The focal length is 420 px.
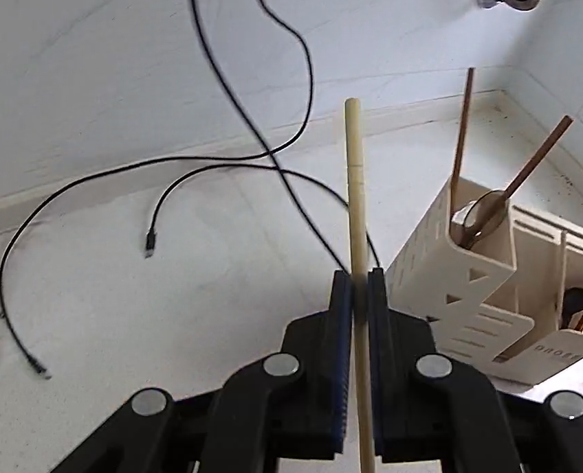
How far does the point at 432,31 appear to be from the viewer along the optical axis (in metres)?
0.485

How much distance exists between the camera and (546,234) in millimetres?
295

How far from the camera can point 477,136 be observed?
0.655m

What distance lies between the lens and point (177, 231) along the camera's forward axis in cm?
43.5

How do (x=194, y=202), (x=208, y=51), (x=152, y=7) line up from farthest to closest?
(x=194, y=202) → (x=208, y=51) → (x=152, y=7)

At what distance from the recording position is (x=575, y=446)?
49mm

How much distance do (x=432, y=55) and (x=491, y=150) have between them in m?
0.215

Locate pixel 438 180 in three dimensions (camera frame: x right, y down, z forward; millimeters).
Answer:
(208, -78, 568)

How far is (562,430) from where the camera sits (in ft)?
0.172

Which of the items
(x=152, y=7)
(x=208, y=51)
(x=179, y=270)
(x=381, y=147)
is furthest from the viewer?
(x=381, y=147)

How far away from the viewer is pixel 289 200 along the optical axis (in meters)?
0.489

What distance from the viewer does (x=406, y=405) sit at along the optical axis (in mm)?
71

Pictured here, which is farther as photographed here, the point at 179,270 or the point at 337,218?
the point at 337,218

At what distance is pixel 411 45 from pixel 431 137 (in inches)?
6.98

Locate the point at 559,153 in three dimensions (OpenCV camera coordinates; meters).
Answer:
(0.487, -0.144, 0.648)

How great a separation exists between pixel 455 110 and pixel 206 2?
49.6 centimetres

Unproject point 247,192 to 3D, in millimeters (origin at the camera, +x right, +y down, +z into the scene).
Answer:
(-51, -50, 485)

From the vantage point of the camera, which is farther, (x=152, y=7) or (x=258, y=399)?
(x=152, y=7)

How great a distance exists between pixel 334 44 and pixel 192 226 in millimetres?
251

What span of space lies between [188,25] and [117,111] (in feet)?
0.351

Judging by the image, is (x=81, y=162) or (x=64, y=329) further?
(x=81, y=162)

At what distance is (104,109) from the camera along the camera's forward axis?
1.176ft

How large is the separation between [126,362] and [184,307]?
0.078m
